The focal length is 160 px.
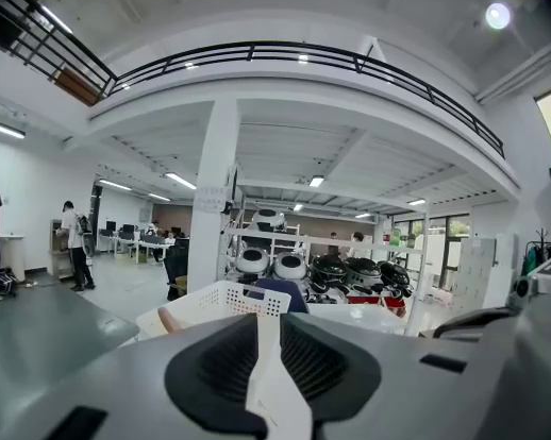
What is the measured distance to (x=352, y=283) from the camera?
1391 mm

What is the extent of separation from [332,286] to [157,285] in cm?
372.2

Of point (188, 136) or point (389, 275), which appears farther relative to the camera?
point (188, 136)

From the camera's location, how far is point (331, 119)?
4.954ft

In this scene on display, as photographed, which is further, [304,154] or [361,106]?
[304,154]

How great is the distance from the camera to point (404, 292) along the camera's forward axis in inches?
47.00

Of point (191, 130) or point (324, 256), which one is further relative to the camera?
point (191, 130)

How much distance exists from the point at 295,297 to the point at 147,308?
2.625 meters

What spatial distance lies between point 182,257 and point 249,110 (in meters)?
2.306

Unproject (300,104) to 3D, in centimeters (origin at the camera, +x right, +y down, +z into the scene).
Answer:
(24.0, -109.3, 136.2)

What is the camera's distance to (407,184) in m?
3.165

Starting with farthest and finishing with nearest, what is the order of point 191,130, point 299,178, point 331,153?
1. point 299,178
2. point 331,153
3. point 191,130

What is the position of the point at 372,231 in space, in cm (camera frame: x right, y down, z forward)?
(353.7, 34.6, 535.3)

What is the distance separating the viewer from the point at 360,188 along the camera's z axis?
4.087m

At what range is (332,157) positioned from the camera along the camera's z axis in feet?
9.023

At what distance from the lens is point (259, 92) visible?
4.340 ft

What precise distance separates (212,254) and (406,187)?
14.145 feet

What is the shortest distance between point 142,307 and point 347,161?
164.99 inches

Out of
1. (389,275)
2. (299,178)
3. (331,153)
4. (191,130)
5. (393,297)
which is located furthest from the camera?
(299,178)

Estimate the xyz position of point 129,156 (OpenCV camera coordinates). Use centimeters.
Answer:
(-289.8, -136.1, 245.3)

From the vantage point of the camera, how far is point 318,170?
11.016 feet

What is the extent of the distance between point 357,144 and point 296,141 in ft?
3.000

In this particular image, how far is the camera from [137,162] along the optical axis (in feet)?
8.847
